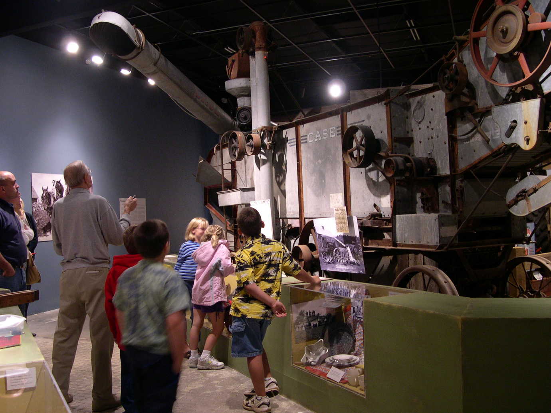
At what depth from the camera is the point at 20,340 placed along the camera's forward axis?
107 inches

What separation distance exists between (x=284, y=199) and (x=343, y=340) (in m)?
4.32

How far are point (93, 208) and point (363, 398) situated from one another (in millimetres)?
2490

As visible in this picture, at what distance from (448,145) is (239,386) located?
3168 millimetres

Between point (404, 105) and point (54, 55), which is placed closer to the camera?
point (404, 105)

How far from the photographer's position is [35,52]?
7.78 meters

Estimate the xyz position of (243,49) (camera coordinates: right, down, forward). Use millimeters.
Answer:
(-545, -2694, 7824)

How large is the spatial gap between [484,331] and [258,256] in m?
1.68

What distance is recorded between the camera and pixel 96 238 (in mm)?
3674

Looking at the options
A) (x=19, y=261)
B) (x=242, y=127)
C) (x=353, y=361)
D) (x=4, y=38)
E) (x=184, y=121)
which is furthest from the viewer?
(x=184, y=121)

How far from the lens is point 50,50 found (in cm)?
803

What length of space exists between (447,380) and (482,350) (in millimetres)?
244

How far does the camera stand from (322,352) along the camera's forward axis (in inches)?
148

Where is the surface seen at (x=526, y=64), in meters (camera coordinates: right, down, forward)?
(1.96, -1.11, 3.56)

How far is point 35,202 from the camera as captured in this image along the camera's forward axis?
7672mm

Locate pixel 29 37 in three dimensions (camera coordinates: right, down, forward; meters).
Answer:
(-4.32, -2.97, 8.01)

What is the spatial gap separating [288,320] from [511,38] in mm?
2908

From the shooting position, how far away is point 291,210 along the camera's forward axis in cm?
743

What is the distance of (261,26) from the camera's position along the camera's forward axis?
7.49 metres

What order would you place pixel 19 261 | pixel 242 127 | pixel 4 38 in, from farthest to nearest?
pixel 242 127 → pixel 4 38 → pixel 19 261

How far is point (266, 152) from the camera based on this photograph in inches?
297

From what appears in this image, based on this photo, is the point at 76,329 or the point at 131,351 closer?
the point at 131,351

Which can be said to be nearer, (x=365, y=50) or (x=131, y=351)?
(x=131, y=351)
